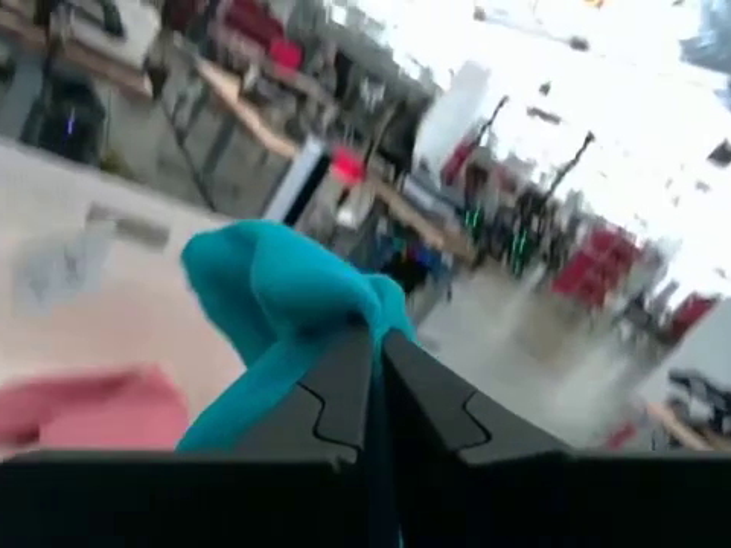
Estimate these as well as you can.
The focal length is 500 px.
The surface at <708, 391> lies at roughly 2.7 metres from the camera.
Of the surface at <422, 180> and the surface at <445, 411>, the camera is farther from the surface at <422, 180>.
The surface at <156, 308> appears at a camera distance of 0.5 metres.
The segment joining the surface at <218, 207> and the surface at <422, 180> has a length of 1.4 metres.
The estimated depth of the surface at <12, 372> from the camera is 0.4 metres.
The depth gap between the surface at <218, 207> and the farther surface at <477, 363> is 0.5 metres.
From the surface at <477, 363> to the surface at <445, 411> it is 3.9 metres.
